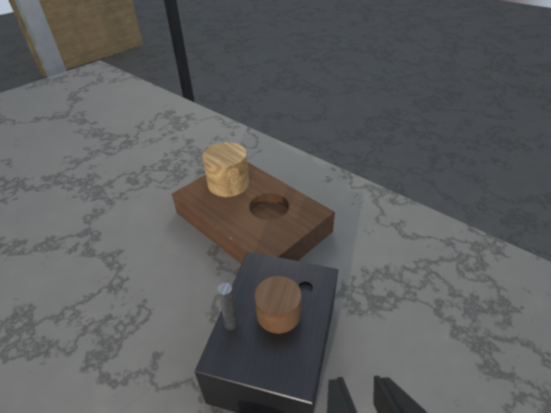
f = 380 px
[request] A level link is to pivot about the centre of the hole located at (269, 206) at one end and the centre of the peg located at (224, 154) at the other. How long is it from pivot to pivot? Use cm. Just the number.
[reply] 6
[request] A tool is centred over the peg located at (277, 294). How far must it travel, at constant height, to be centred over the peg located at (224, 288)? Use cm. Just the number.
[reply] 3
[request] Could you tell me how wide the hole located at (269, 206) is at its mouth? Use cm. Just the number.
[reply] 4
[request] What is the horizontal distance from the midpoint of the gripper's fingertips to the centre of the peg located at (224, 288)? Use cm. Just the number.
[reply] 11
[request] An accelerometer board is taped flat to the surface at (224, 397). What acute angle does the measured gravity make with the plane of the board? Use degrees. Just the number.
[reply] 0
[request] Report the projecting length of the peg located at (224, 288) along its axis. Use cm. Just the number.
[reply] 4
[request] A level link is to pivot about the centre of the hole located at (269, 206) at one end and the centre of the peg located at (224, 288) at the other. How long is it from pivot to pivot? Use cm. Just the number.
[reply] 14
